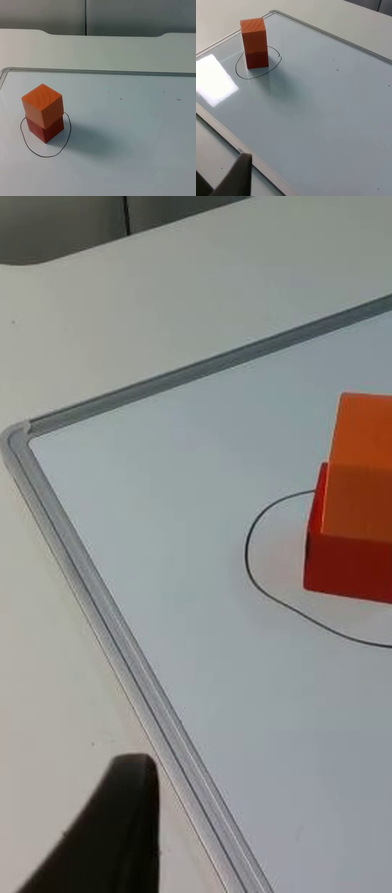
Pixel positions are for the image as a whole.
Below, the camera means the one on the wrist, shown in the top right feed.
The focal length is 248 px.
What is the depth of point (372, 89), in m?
0.51
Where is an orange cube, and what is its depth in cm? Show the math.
Pixel: (253, 32)
Endpoints: (252, 18), (258, 67)
Size in pixels = sqrt((258 - 252)^2 + (67 - 18)^2) = 49 px
Real size ≈ 10.6 cm
Distance = focal length * real size / size in pixels = 248 * 10.6 / 49 = 53.6 cm
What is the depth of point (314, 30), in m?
0.67
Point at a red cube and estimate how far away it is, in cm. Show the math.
Pixel: (256, 57)
Endpoints: (252, 18), (258, 67)
Size in pixels = sqrt((258 - 252)^2 + (67 - 18)^2) = 49 px
Real size ≈ 10.6 cm
Distance = focal length * real size / size in pixels = 248 * 10.6 / 49 = 53.6 cm
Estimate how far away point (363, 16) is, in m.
0.72
